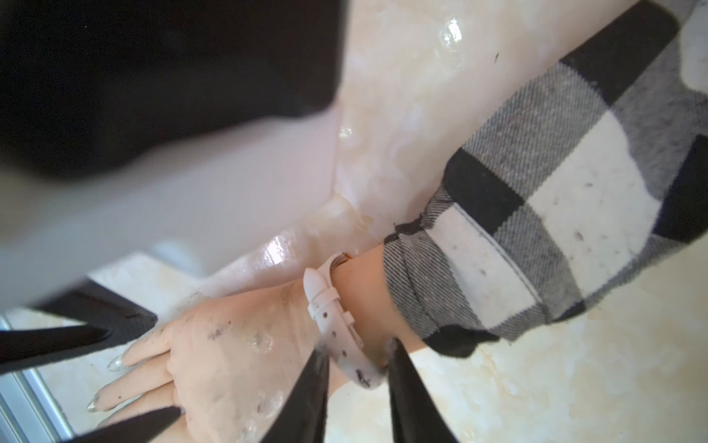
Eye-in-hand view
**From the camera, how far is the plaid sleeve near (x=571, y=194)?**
3.3 in

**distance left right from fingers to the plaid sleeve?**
2.9 in right

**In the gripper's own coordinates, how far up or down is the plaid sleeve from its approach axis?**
2.3 in up

